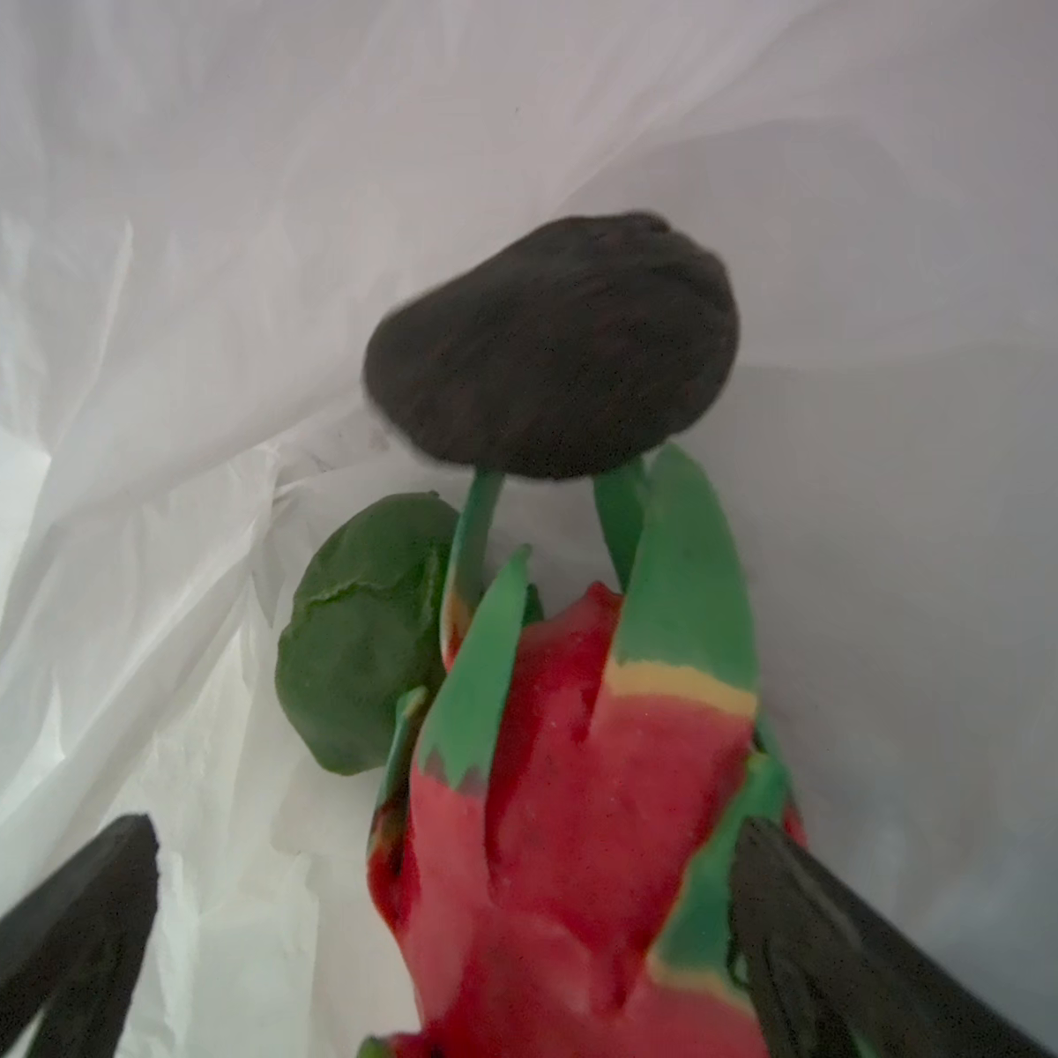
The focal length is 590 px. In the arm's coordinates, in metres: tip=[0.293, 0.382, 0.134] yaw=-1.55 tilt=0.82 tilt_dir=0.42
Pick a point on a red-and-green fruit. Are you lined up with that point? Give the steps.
Red-and-green fruit: at (568, 778)
Where the gripper would land if lowered vertically: (490, 820)
Offset right in the image ≈ 0.014 m
Offset up in the image ≈ 0.007 m
Image right, in the arm's axes = (cos(yaw), sin(yaw)) = (cos(-1.55), sin(-1.55)) = (0.021, -1.000)
Image up, in the arm's axes = (-sin(yaw), cos(yaw)) = (1.000, 0.021)
Move = offset right * image right + offset up * image up = 0.014 * (0.021, -1.000) + 0.007 * (1.000, 0.021) = (0.007, -0.014) m
Goal = tip + move = (0.293, 0.382) + (0.007, -0.014) = (0.300, 0.368) m
Distance to move = sqrt(0.007^2 + (-0.014)^2) = 0.016 m
Lined up (within 0.02 m)? 0.016 < 0.02, so yes
